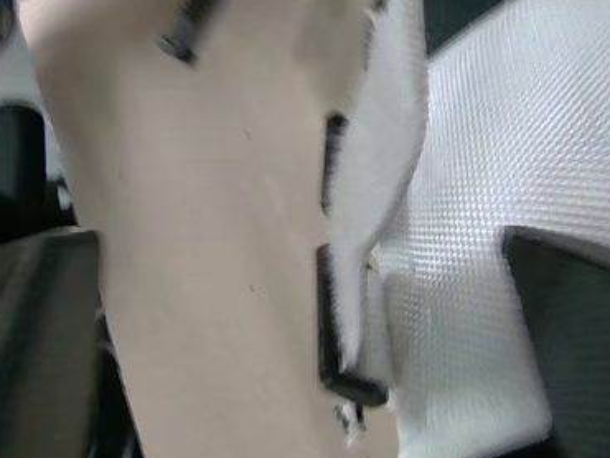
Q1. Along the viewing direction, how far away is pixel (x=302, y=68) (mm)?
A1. Pixel (x=302, y=68) sits about 226 mm away.

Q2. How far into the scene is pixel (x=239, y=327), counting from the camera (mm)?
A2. I'd estimate 230 mm.

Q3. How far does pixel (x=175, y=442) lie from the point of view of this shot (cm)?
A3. Depth: 24.3 cm.

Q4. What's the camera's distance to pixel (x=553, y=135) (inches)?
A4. 4.7 in.

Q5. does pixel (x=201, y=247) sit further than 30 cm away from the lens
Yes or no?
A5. No

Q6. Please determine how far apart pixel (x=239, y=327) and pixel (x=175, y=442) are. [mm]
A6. ~53 mm

